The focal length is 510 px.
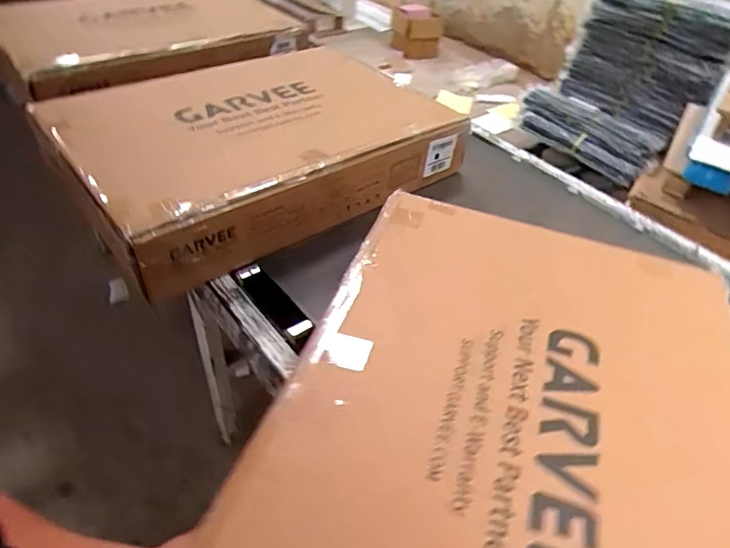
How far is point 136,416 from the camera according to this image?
1673 millimetres

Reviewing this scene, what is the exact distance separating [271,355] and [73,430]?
106.8 cm

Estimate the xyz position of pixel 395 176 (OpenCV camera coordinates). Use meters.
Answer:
(0.077, -0.243, 1.259)

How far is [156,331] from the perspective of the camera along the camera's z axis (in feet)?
6.597

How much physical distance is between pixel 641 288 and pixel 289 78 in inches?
40.27

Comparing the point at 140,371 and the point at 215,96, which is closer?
the point at 215,96

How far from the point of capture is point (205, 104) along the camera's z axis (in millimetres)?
1212

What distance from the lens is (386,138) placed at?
1.191 metres

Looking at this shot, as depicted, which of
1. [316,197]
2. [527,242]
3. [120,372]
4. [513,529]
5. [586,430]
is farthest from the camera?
[120,372]

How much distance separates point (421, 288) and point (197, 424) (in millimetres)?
1051

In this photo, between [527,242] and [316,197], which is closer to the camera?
[527,242]

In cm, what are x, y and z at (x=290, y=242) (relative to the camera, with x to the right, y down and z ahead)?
(-16.3, -6.9, 111.5)

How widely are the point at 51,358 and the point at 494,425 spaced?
66.57 inches

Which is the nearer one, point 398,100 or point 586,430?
point 586,430

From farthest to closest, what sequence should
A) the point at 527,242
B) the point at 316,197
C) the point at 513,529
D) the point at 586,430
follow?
the point at 316,197 → the point at 527,242 → the point at 586,430 → the point at 513,529

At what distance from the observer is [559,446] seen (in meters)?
0.630

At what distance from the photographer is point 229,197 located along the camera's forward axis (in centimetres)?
96.2

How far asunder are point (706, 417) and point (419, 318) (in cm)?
51.3

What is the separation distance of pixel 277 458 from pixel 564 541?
0.330 m

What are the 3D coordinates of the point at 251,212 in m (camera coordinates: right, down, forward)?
(-0.225, -0.122, 1.001)

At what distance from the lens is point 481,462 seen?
0.609 metres

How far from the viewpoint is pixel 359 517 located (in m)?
0.558

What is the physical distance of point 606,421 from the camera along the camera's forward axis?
0.661 m
